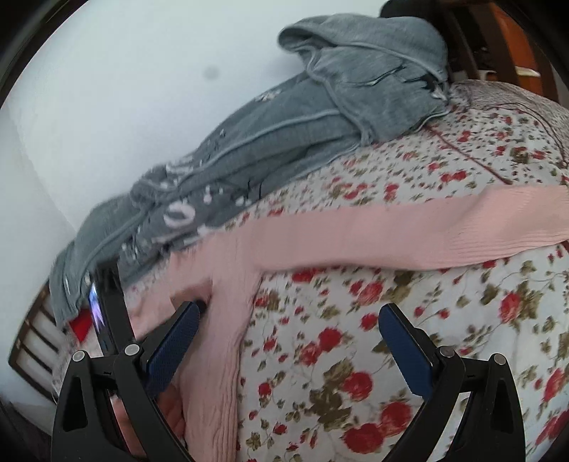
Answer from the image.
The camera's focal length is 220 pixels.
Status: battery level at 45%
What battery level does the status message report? The battery level is reported as 45%.
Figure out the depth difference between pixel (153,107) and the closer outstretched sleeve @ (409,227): 0.41 m.
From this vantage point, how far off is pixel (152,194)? 0.52 m.
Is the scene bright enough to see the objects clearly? Yes, the scene is lit well enough to make out the fabrics and their colours.
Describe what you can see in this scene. A pink garment is spread out on a bed with a white cover patterned with red flowers, with part of it stretched toward the right. A bunched grey-blue piece of fabric lies along the far side of the bed near a pale wall. Dark gripper parts reach into the view from the bottom.
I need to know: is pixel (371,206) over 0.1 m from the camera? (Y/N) Y.
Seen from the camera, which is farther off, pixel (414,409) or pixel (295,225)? Pixel (295,225).
